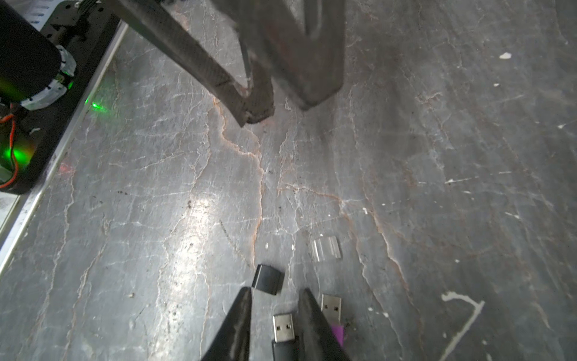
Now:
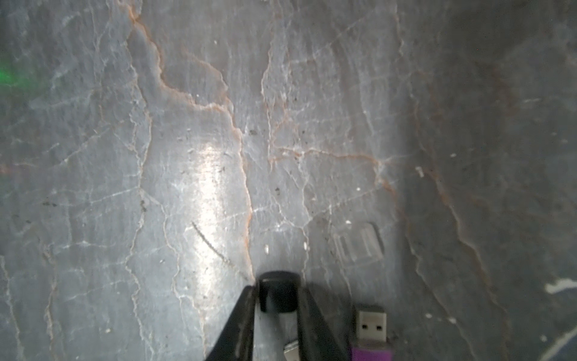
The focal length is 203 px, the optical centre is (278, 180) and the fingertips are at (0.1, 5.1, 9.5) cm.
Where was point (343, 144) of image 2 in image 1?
[322, 188]
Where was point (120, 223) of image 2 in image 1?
[169, 213]
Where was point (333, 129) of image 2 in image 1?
[317, 178]
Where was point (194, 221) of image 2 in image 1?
[221, 220]
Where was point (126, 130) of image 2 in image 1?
[192, 157]
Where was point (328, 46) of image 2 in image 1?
[318, 136]
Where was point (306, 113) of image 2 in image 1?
[303, 167]
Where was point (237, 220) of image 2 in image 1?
[250, 223]
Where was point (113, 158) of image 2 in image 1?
[178, 172]
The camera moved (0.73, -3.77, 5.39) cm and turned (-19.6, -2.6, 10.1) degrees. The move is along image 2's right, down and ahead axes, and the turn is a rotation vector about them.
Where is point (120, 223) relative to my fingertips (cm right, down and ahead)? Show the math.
Same point in image 1: (169, 213)
Lens distortion: small
Corrected for the turn = (169, 213) rotated by (19.6, 2.6, -10.1) degrees = (183, 161)
Parallax in x = 183 - 120 = 63 px
Pixels from centre = 183 - 278 = -95 px
Depth = (focal length * move right - pixels from centre * move ahead) / parallax = (203 * 0.73 - (-95) * 5.39) / 63 = (148.19 - (-512.05)) / 63 = 660.24 / 63 = 10.5 cm
Right of the camera = (x - centre x) * depth / focal length = (120 - 278) * 10.5 / 203 = -8.2 cm
Down from the camera = (y - centre y) * depth / focal length = (223 - 180) * 10.5 / 203 = 2.2 cm
Offset = (right, down, depth) - fingertips = (-8.2, 2.2, 10.5) - (0.1, 5.1, 9.5) = (-8.3, -2.9, 1.0) cm
Between the fingers? no
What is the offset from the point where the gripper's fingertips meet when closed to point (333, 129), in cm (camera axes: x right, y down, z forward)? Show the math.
Same point in image 1: (317, 178)
Lens distortion: small, but non-square pixels can throw off triangulation
Depth by eye ≈ 9.1 cm
Right of the camera ≈ 2.5 cm
Down from the camera ≈ -2.1 cm
Offset = (right, down, depth) - fingertips = (2.5, -2.1, 9.1) - (0.1, 5.1, 9.5) = (2.4, -7.2, -0.4) cm
Between the fingers? no
